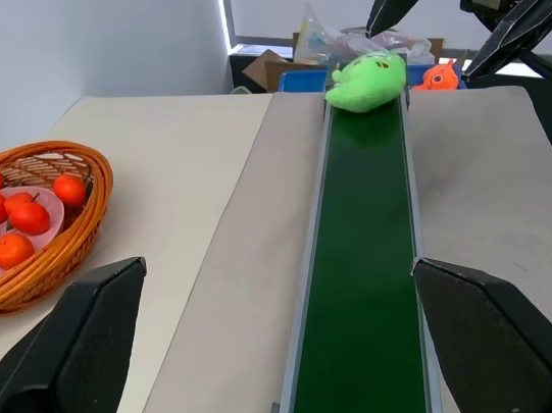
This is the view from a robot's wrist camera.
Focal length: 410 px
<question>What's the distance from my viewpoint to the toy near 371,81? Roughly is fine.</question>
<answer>46 cm.</answer>
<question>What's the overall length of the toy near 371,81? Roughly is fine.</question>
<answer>10 cm.</answer>
